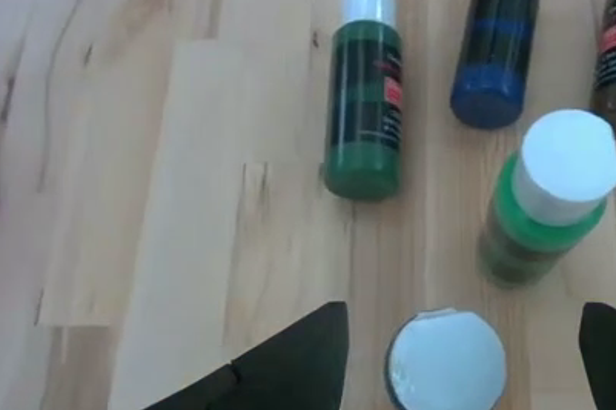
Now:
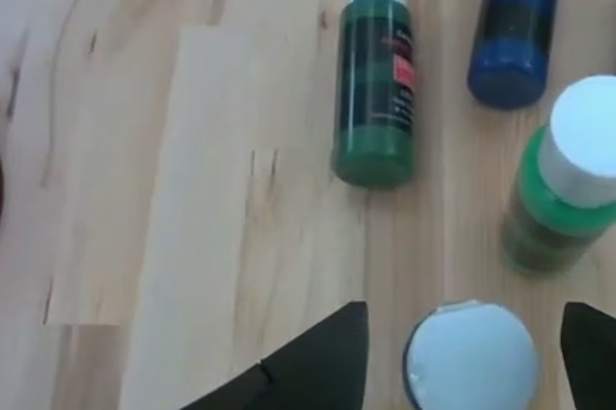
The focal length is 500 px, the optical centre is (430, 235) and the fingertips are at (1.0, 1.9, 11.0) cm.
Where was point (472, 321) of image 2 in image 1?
[450, 327]
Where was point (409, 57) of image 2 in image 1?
[398, 78]
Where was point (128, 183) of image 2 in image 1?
[122, 190]
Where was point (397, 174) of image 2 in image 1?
[383, 188]
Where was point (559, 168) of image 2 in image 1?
[530, 190]
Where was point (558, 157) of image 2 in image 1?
[529, 181]
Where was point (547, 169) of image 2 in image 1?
[519, 191]
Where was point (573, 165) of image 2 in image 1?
[542, 188]
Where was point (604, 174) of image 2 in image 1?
[569, 198]
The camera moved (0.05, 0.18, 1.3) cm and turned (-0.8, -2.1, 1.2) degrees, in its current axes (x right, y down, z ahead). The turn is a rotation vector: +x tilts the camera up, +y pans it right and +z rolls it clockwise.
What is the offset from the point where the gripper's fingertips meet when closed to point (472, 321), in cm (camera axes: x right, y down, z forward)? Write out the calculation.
Match in image 1: (450, 327)
Lens distortion: small
With the camera's turn undone = (450, 327) rotated by (0.8, 2.1, -1.2) degrees = (470, 319)
Disparity in x = 470 − 472 = -2 px, too small to triangulate
Depth ≈ 10.4 cm
Right of the camera = (x − centre x) × depth / focal length = (472 − 430) × 10.4 / 500 = 0.9 cm
Down from the camera = (y − centre y) × depth / focal length = (321 − 235) × 10.4 / 500 = 1.8 cm
From the fingertips = (right, down, depth) − fingertips = (0.9, 1.8, 10.4) − (1.0, 1.9, 11.0) = (-0.1, -0.1, -0.6) cm
Between the fingers? yes
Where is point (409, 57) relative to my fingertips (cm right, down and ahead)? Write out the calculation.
Match in image 1: (398, 78)
Lens distortion: small
With the camera's turn undone = (398, 78) rotated by (0.8, 2.1, -1.2) degrees = (413, 71)
Disparity in y = 71 − 57 = 14 px
Pixels from centre = 71 − 235 = -164 px
Depth = (focal length × move down − pixels from centre × move ahead) / disparity = (500 × 0.18 − (-164) × 1.3) / 14 = (90 − (-213.2)) / 14 = 303.2 / 14 = 21.7 cm
Right of the camera = (x − centre x) × depth / focal length = (409 − 430) × 21.7 / 500 = -0.9 cm
Down from the camera = (y − centre y) × depth / focal length = (57 − 235) × 21.7 / 500 = -7.7 cm
From the fingertips = (right, down, depth) − fingertips = (-0.9, -7.7, 21.7) − (1.0, 1.9, 11.0) = (-1.9, -9.6, 10.7) cm
Between the fingers? no
